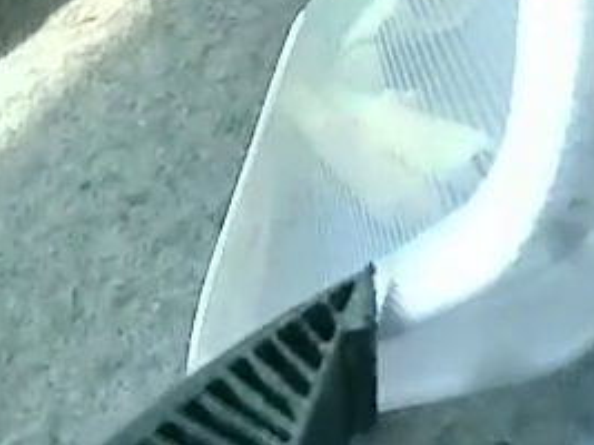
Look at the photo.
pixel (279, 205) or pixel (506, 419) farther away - Pixel (279, 205).
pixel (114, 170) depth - 339 mm.
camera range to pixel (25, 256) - 338 mm.
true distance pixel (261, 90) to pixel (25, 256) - 93 mm.
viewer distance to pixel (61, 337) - 318 mm.
